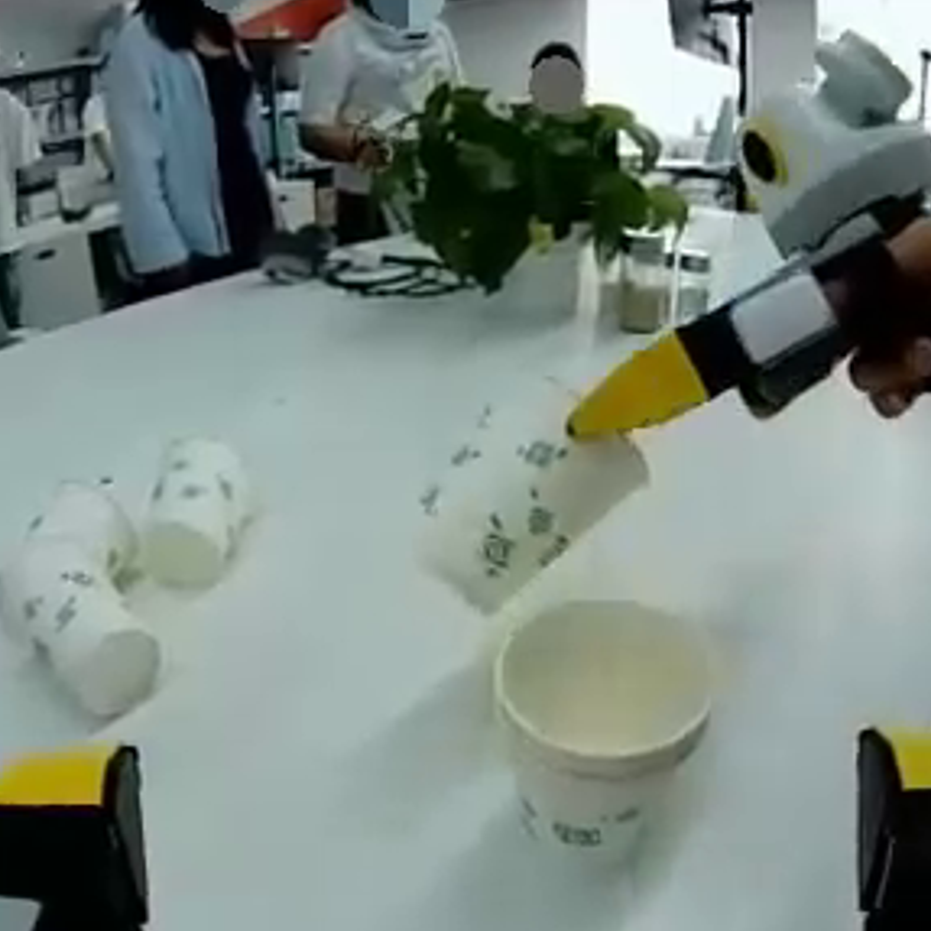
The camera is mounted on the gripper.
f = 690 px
If I tell someone to run a cable straight from the camera to one object, which needs less cable, the potted plant or the paper cup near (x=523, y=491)? The paper cup
If a level laser beam moves upward across the image from its bottom, which of the potted plant or the paper cup does it cross first? The paper cup
Sorting the potted plant and the paper cup by pixel row counted from the top, largest first, which ends up first in the list: the paper cup or the potted plant? The paper cup
